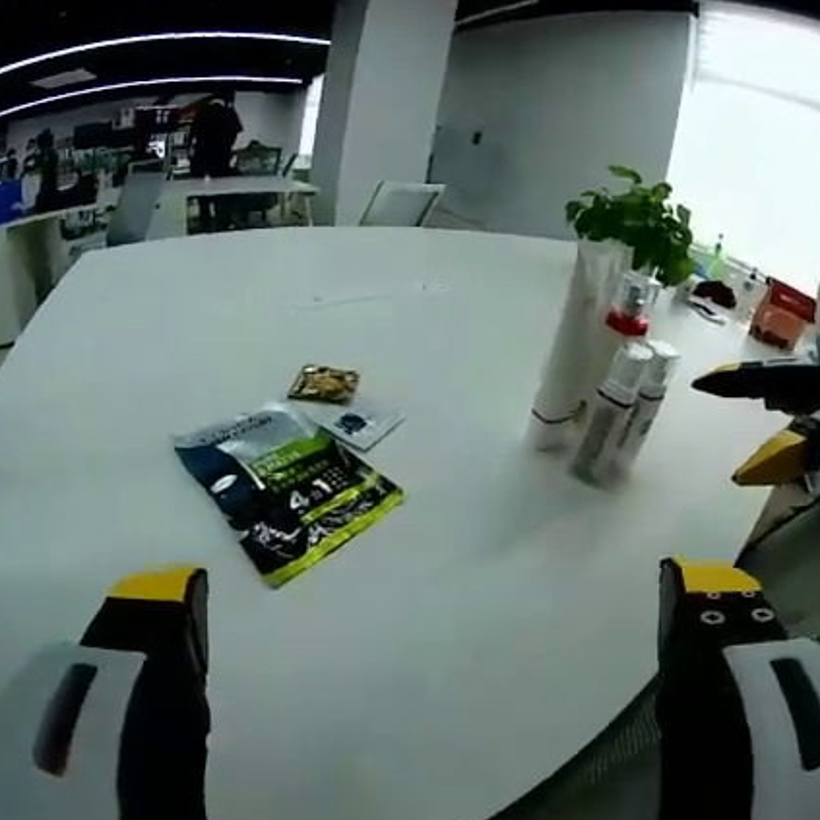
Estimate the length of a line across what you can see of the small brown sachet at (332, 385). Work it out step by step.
Physical span: about 6.4 cm
Opposite edges: (294, 381), (356, 388)
Span in pixels = sqrt((356 - 294)^2 + (388 - 381)^2) = 62 px
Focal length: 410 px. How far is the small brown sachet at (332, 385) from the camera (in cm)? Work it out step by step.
Depth = focal length * physical span / span in pixels = 410 * 6.4 / 62 = 42.3 cm
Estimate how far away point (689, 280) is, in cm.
107.1
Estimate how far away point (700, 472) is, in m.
0.36
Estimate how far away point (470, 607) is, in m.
0.22
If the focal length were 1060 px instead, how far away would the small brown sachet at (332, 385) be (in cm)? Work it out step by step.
Depth = focal length * physical span / span in pixels = 1060 * 6.4 / 62 = 109.4 cm
